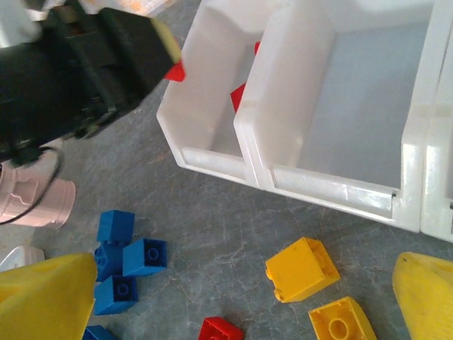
Operator: What's the fingertip-to-target distance if the target is the red lego seen at (215,329)?
[A] 20 centimeters
[B] 75 centimeters
[C] 148 centimeters
[D] 38 centimeters
Robot: A
Operator: How far from the tips of my gripper is the square yellow brick seen at (303,270)?
[A] 8 centimeters
[B] 4 centimeters
[C] 13 centimeters
Robot: C
Operator: Going by the picture from the wrist, should the gripper shift up or shift down to point at the yellow cube seen at (341,320)?
[A] down
[B] up
Robot: A
Operator: After going 12 centimeters forward, am I still short of the yellow cube seen at (341,320)?
[A] No
[B] Yes
Robot: A
Operator: so is the yellow cube seen at (341,320) left of the tool tip or what
[A] No
[B] Yes
Robot: A
